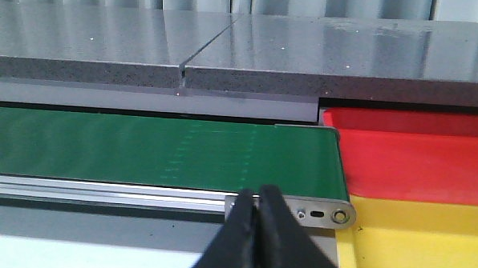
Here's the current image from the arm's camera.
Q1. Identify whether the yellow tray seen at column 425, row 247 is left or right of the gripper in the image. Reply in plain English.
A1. To bring the tool in line with the yellow tray seen at column 425, row 247, nudge it right.

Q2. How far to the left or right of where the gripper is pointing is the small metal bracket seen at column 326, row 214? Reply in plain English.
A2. The left-right offset of the small metal bracket seen at column 326, row 214 with respect to the end effector is 5.8 cm to the right.

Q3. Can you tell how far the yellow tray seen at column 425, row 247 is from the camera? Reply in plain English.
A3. The depth of the yellow tray seen at column 425, row 247 is 38.4 cm.

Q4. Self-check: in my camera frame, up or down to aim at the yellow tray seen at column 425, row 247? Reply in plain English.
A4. In my own camera frame, to point at the yellow tray seen at column 425, row 247 I have to go down.

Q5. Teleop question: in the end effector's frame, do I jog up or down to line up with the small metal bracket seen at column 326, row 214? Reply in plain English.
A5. In the end effector's frame, pointing straight at the small metal bracket seen at column 326, row 214 requires the gripper to move down.

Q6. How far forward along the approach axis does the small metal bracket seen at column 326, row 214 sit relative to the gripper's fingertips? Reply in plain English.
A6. The forward offset of the small metal bracket seen at column 326, row 214 from the gripper's fingertips along the approach axis is 19.1 cm.

